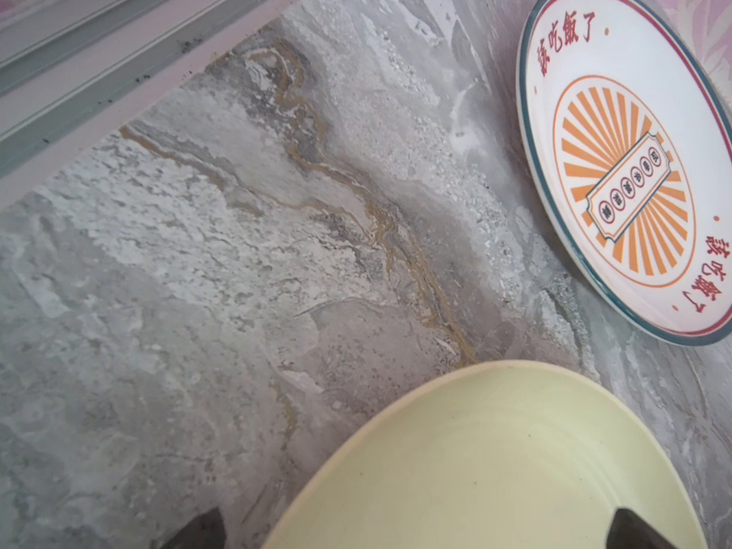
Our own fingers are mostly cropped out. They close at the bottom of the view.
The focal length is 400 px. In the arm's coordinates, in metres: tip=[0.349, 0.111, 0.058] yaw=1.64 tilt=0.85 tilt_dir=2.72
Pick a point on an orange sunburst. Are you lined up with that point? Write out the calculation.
Orange sunburst: at (632, 160)
Going straight down, the gripper lands at: (354, 498)
Offset right in the picture ≈ 0.167 m
Offset up in the picture ≈ 0.164 m
Picture right, in the arm's axes = (cos(yaw), sin(yaw)) = (cos(1.64), sin(1.64)) = (-0.069, 0.998)
Picture up, in the arm's axes = (-sin(yaw), cos(yaw)) = (-0.998, -0.069)
Move = offset right × picture right + offset up × picture up = 0.167 × (-0.069, 0.998) + 0.164 × (-0.998, -0.069) = (-0.175, 0.155) m
Goal = tip + move = (0.349, 0.111) + (-0.175, 0.155) = (0.174, 0.266) m
Distance to move = √((-0.175)² + 0.155²) = 0.234 m
Lined up (within 0.02 m)? 0.234 ≥ 0.02, so no
